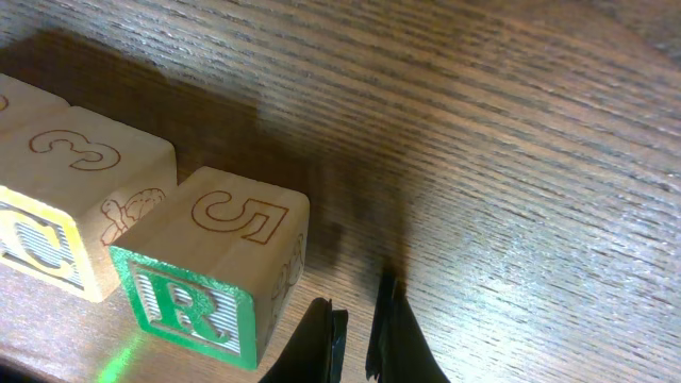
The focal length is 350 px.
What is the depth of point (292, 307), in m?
0.112
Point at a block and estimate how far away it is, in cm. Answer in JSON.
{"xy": [88, 173], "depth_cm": 7.1}
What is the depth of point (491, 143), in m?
0.065
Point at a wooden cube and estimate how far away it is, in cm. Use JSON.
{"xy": [29, 104], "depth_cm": 8.2}
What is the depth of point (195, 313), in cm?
7.0
